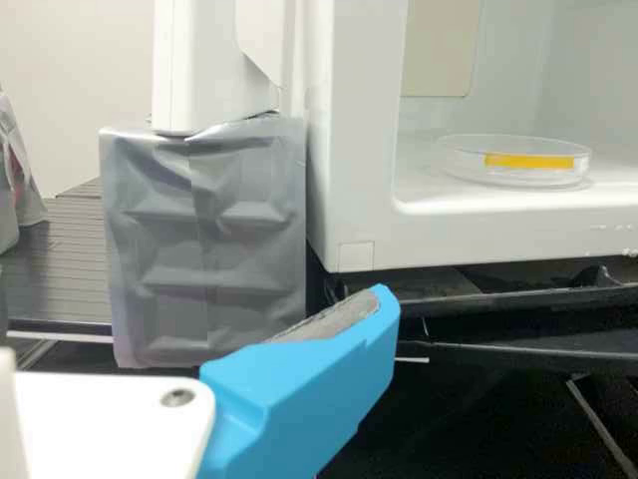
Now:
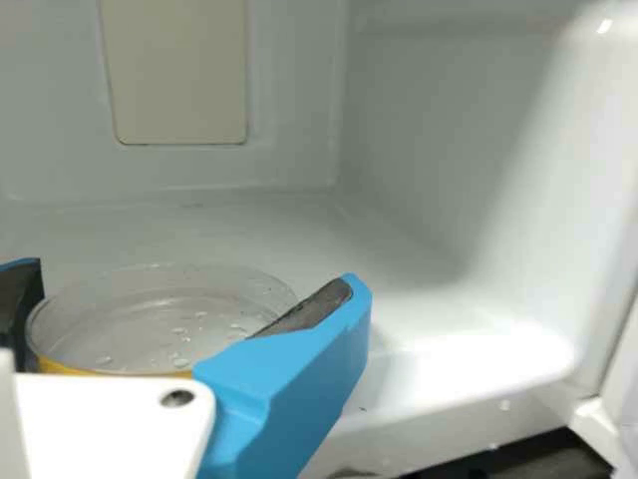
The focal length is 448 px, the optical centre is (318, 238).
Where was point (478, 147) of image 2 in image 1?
out of view
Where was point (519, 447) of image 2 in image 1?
out of view
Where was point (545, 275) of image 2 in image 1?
out of view
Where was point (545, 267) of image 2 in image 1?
out of view
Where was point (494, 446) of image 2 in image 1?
out of view
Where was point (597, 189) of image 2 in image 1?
out of view
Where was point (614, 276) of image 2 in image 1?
out of view
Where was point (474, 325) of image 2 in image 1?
out of view
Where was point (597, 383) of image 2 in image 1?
out of view
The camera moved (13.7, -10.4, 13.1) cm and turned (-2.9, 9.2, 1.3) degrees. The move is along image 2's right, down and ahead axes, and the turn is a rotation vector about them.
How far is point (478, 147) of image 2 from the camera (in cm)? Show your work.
Match in image 1: out of view, so can't triangulate
Depth by eye: about 23.6 cm
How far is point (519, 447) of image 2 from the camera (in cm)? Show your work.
Match in image 1: out of view, so can't triangulate
Depth by eye: about 20.1 cm
